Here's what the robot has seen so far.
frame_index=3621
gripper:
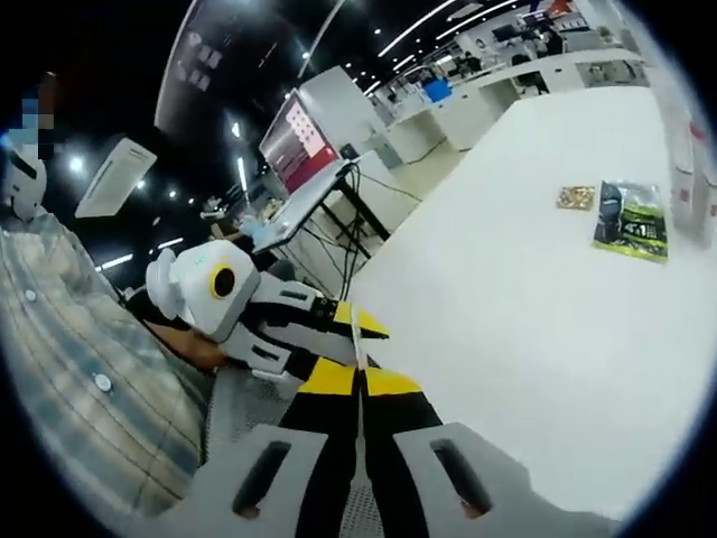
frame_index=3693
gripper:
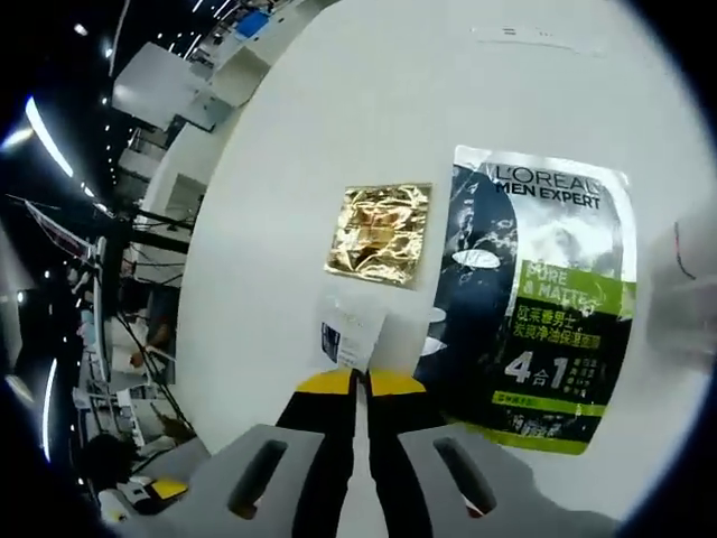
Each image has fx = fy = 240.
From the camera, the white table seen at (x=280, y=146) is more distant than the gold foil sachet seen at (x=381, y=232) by 3.6 inches.
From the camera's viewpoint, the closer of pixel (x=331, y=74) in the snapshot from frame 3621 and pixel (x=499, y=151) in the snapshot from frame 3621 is pixel (x=499, y=151) in the snapshot from frame 3621.
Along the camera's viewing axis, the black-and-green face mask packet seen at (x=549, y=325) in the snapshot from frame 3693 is 3.3 inches out.
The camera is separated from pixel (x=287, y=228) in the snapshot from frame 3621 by 19.4 inches.
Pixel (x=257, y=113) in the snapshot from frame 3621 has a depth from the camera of 147.9 inches.
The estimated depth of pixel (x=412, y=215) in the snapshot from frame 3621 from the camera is 21.1 inches.
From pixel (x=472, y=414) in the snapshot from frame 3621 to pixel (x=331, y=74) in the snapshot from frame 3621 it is 214.0 inches.
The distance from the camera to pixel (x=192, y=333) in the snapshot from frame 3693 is 11.1 inches.
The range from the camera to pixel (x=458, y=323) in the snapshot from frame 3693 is 4.4 inches.
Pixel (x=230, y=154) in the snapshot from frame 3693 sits 13.1 inches from the camera.
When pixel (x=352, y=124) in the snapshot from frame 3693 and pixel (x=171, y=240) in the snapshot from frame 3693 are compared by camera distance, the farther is pixel (x=171, y=240) in the snapshot from frame 3693.
